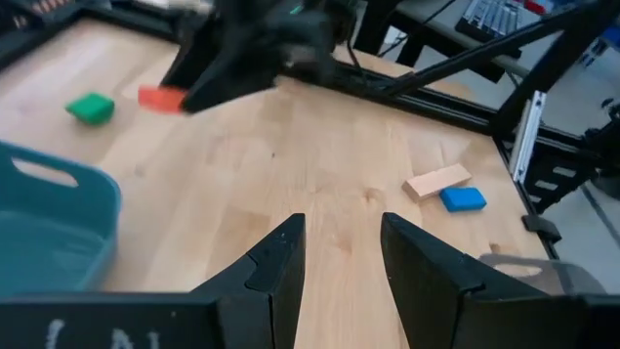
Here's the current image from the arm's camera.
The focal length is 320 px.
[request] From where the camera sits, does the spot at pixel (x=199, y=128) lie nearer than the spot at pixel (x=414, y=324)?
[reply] No
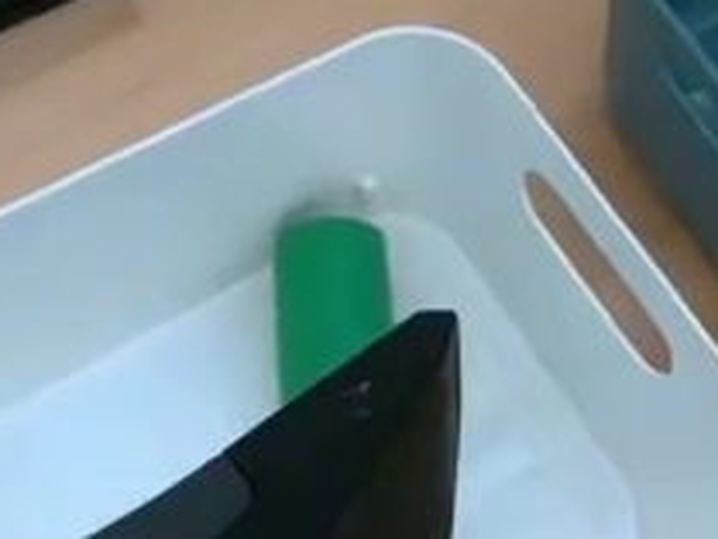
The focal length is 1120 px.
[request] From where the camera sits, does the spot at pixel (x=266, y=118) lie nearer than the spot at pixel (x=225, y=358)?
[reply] Yes
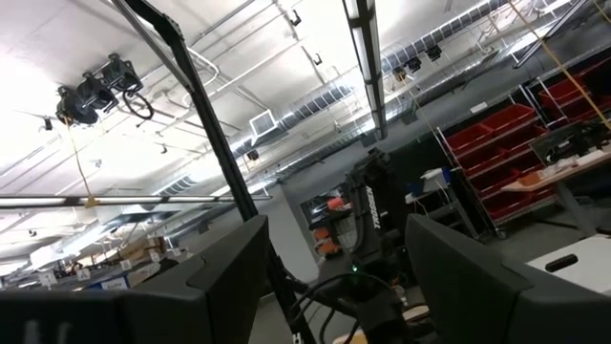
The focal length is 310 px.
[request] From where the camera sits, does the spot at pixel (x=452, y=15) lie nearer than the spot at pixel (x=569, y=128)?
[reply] No
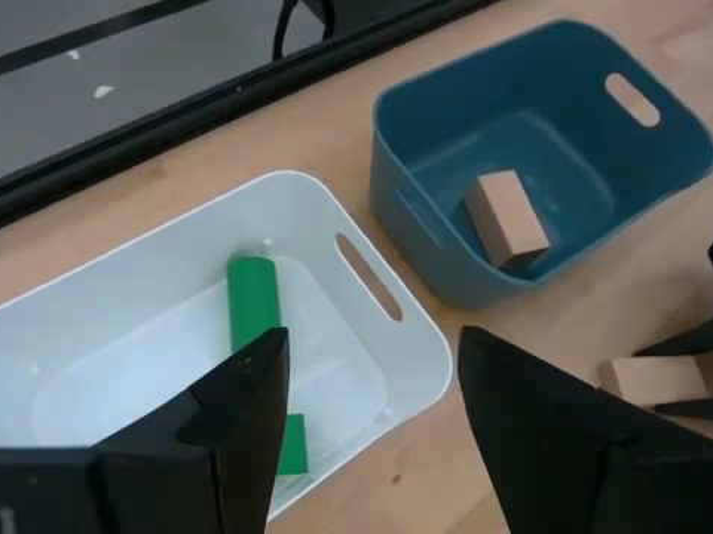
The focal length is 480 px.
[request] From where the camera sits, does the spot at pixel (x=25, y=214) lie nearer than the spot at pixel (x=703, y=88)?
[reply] Yes
